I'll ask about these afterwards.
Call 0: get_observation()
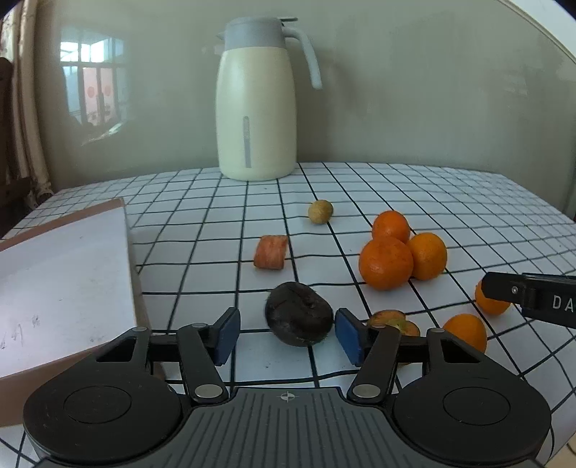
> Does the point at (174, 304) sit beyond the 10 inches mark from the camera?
no
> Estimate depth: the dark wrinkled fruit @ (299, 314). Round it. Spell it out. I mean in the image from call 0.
six inches
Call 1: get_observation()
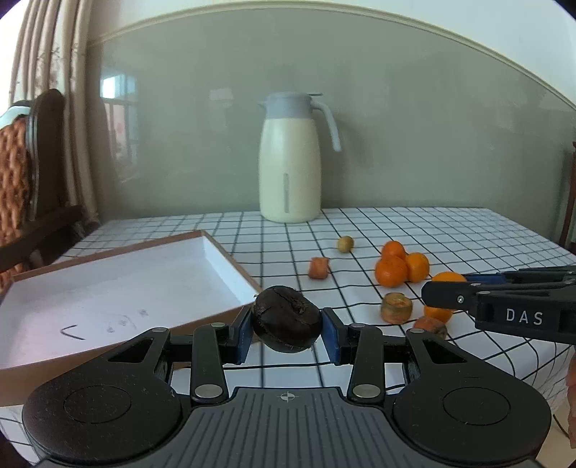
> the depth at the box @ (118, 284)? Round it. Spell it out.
twelve inches
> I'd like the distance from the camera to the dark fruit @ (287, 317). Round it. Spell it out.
five inches
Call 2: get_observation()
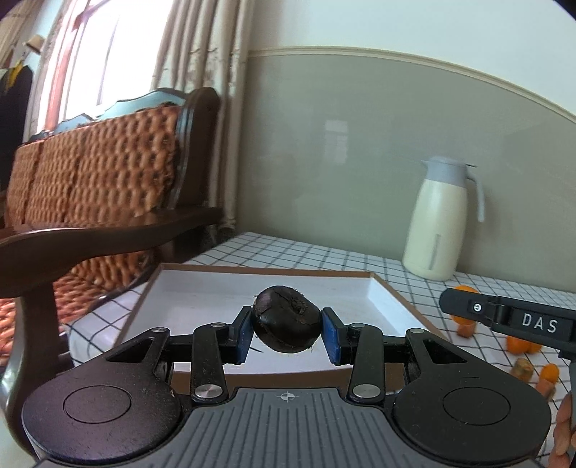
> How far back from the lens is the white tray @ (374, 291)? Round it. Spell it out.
sixteen inches
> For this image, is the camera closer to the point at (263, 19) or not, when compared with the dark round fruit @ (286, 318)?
no
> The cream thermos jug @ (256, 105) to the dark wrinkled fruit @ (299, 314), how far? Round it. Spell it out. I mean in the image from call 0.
thirteen inches
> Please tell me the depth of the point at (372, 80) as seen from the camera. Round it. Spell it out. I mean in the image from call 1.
twenty-two inches
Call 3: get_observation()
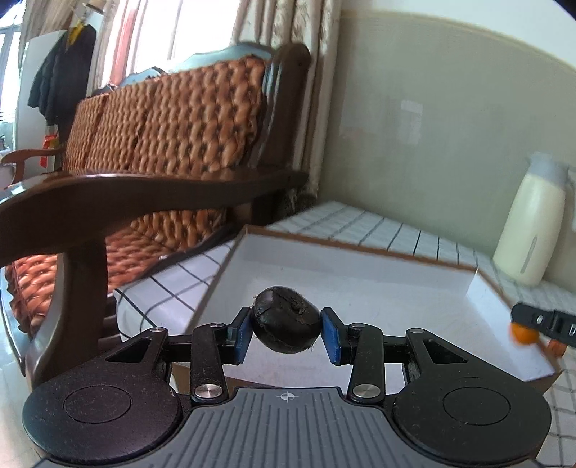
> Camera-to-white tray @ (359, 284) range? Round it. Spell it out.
twelve inches
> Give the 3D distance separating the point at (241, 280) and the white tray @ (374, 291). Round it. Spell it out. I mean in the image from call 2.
eight inches
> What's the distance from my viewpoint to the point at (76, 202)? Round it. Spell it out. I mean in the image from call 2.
twenty-seven inches
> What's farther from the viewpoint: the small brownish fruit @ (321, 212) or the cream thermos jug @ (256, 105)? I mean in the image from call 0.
the cream thermos jug
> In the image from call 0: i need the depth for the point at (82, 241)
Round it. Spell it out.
nine inches
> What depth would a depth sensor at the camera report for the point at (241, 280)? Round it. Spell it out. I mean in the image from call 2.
fifteen inches
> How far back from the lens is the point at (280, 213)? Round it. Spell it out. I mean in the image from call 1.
twenty-one inches
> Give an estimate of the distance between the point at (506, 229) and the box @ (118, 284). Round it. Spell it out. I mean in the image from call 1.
thirty-two inches
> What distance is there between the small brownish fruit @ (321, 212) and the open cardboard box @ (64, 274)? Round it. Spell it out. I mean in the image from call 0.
eleven inches
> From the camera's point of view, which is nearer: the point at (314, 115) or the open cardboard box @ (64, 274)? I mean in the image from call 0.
the open cardboard box @ (64, 274)
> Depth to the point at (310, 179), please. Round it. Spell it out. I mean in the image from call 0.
sixteen inches
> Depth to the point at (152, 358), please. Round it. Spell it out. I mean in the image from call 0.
three inches
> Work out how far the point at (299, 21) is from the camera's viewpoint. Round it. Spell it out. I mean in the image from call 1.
nineteen inches
